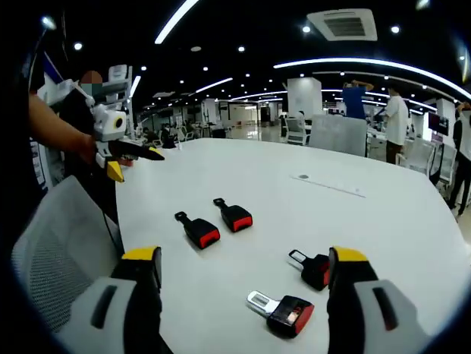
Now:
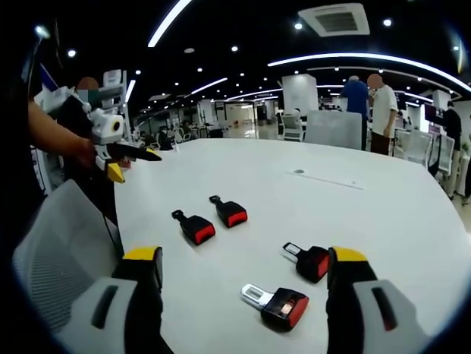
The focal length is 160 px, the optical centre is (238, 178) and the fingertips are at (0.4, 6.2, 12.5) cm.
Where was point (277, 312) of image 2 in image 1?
[283, 319]
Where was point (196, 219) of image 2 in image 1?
[200, 222]
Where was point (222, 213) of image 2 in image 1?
[227, 216]
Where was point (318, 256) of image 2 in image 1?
[324, 264]
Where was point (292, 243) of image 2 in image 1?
[298, 250]
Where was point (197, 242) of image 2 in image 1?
[201, 246]
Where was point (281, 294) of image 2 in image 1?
[287, 301]
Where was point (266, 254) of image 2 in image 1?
[271, 261]
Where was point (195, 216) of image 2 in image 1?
[199, 219]
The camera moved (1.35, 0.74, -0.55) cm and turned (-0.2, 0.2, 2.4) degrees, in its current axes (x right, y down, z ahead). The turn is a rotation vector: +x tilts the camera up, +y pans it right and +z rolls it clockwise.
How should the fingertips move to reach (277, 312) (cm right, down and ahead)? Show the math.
In image 1: (283, 319)
Lens distortion: too large to triangulate
Depth ≈ 12.8 cm
Right of the camera ≈ 4.3 cm
Down from the camera ≈ 15.0 cm
From the fingertips = (right, down, depth) − fingertips = (4.3, 15.0, 12.8) − (0.4, 6.2, 12.5) = (3.9, 8.8, 0.3) cm
Between the fingers? no
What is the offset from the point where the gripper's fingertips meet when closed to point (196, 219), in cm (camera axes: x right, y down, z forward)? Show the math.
In image 1: (200, 222)
Lens distortion: small
With the camera's turn undone = (200, 222) rotated by (0.2, -0.2, -2.4) degrees = (201, 223)
Parallax in x = 201 − 196 = 5 px, too small to triangulate
Depth ≈ 31.9 cm
Right of the camera ≈ -8.8 cm
Down from the camera ≈ 8.5 cm
From the fingertips = (right, down, depth) − fingertips = (-8.8, 8.5, 31.9) − (0.4, 6.2, 12.5) = (-9.2, 2.3, 19.4) cm
Between the fingers? no
